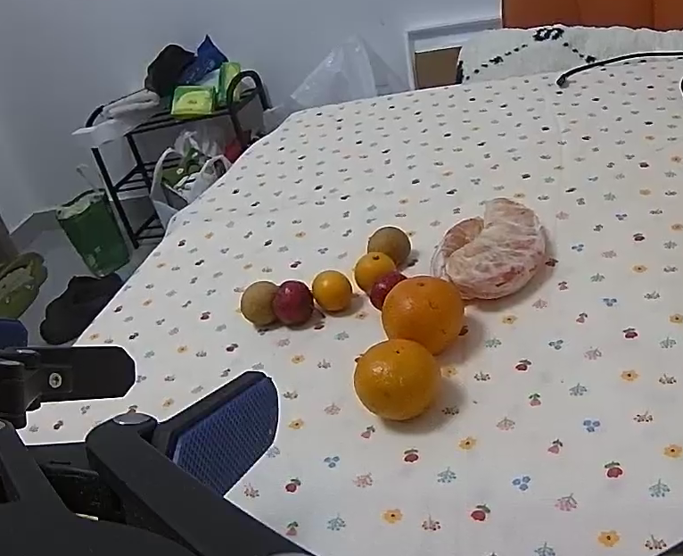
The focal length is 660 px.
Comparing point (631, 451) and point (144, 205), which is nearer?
point (631, 451)

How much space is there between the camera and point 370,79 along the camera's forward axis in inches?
69.08

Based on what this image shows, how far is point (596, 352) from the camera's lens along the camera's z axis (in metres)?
0.306

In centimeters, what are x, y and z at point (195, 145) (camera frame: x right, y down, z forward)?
(-46.3, -39.6, 201.8)

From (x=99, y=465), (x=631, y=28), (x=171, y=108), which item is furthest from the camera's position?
(x=171, y=108)

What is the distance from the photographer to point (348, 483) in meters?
0.290

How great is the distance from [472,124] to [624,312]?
310 millimetres

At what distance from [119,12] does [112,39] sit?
0.352 ft

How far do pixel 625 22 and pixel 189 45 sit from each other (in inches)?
61.57

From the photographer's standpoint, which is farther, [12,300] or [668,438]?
[12,300]

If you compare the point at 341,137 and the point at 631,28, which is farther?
the point at 631,28

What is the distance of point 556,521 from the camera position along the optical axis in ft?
0.778

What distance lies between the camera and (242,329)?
1.366 ft

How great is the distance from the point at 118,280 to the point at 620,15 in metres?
1.758

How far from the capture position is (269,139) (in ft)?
2.320

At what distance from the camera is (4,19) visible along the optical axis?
229.7 centimetres

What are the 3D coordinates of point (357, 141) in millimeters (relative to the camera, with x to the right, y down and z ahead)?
(13, -129, 626)

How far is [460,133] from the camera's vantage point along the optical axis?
22.72 inches

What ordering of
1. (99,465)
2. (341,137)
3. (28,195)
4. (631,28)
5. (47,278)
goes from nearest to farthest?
(99,465) → (341,137) → (631,28) → (47,278) → (28,195)

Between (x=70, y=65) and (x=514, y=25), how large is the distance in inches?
74.83

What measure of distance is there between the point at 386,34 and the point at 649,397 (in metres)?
1.801

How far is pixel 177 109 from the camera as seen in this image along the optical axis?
1.970 metres

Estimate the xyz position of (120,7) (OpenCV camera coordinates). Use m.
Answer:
(-0.813, -0.907, 2.119)
